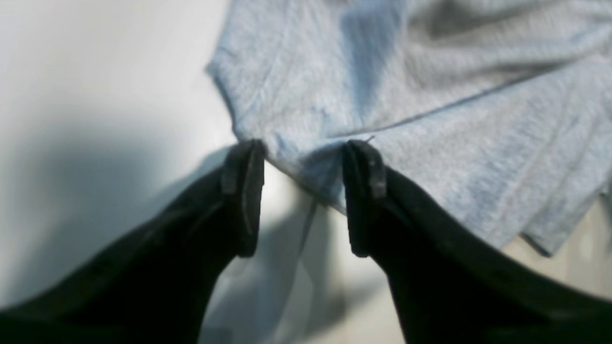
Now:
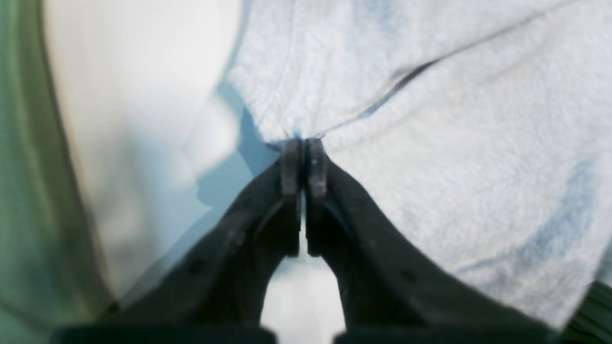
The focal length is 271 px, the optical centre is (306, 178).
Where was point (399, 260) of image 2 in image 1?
on the gripper
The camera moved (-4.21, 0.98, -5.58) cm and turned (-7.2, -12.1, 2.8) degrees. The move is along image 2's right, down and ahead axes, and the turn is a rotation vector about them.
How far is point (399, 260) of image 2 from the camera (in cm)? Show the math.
Match in image 1: it moves with the camera, so can't triangulate
Depth by eye: about 6.1 cm
